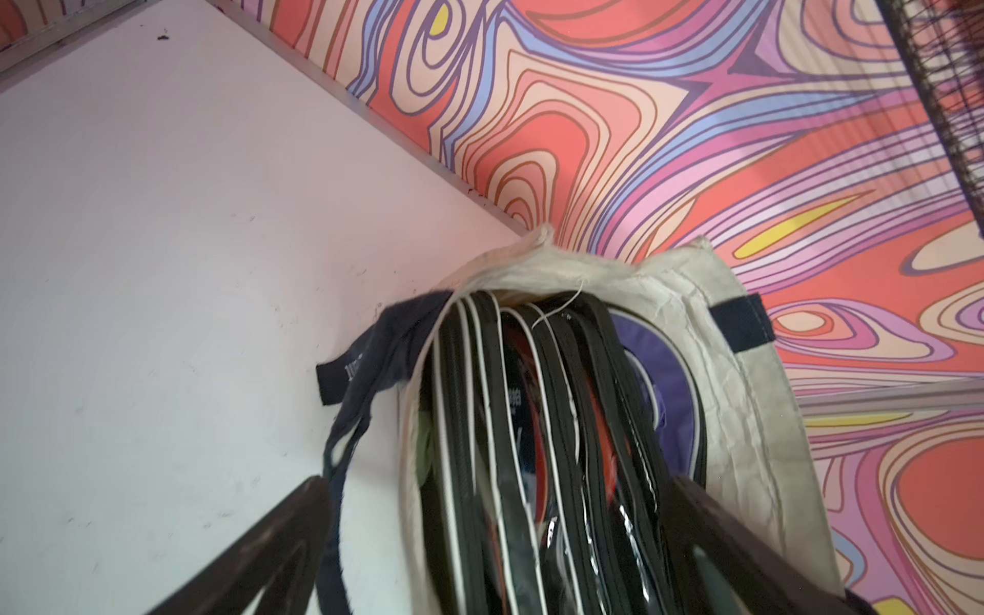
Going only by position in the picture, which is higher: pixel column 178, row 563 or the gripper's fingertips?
The gripper's fingertips
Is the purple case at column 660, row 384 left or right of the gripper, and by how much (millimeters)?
147 millimeters right
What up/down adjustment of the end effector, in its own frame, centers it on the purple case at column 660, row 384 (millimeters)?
107 millimeters down
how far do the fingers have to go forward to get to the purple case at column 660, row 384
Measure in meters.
Roughly 0.175 meters
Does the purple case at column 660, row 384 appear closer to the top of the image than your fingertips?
Yes
